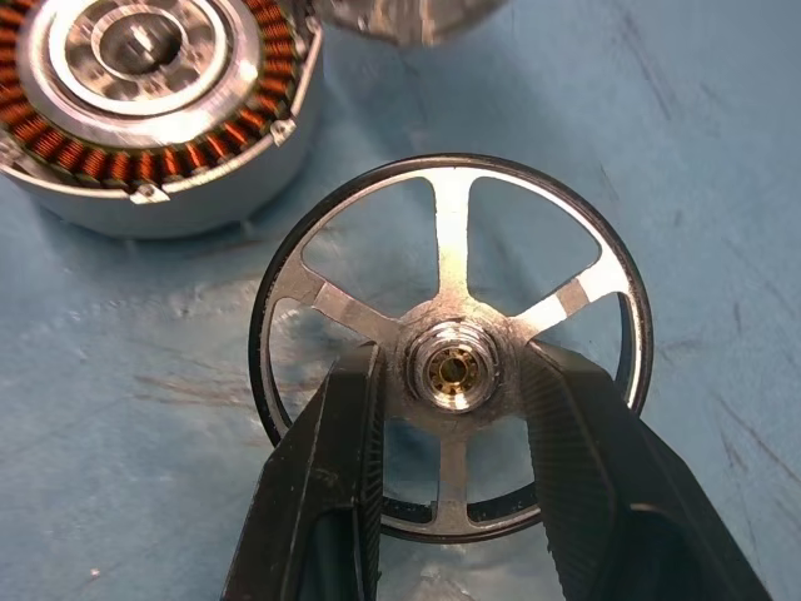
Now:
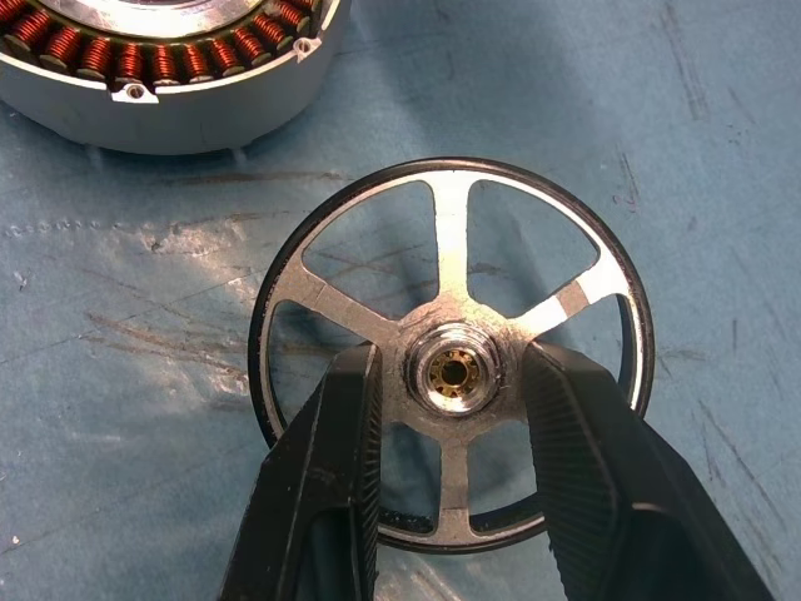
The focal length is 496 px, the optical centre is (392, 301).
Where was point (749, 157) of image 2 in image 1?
[730, 144]
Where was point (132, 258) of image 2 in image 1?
[166, 325]
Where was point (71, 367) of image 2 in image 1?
[127, 422]
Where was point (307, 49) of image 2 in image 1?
[282, 131]
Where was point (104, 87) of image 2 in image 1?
[124, 194]
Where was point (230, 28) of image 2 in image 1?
[221, 124]
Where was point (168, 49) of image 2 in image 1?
[172, 150]
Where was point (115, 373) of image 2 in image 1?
[162, 423]
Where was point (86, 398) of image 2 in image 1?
[141, 447]
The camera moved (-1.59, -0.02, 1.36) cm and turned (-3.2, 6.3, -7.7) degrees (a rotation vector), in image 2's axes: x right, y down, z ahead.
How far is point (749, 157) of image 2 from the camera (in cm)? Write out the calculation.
Match in image 1: (730, 144)
Lens distortion: small
Corrected for the turn = (730, 144) rotated by (3.2, -6.3, 7.7) degrees = (678, 166)
Disparity in x = 678 - 749 = -71 px
Pixels from centre = 678 - 392 = 286 px
Depth = (focal length × move right - pixels from centre × move ahead) / disparity = (496 × (-1.59) - 286 × 1.36) / (-71) = (-788.64 - 388.96) / (-71) = -1177.6 / (-71) = 16.6 cm
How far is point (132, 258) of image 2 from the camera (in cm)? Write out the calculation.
Match in image 1: (166, 325)
Lens distortion: small
Corrected for the turn = (166, 325) rotated by (3.2, -6.3, 7.7) degrees = (97, 262)
Disparity in x = 97 - 132 = -35 px
Pixels from centre = 97 - 392 = -295 px
Depth = (focal length × move right - pixels from centre × move ahead) / disparity = (496 × (-1.59) - (-295) × 1.36) / (-35) = (-788.64 - (-401.2)) / (-35) = -387.44 / (-35) = 11.1 cm
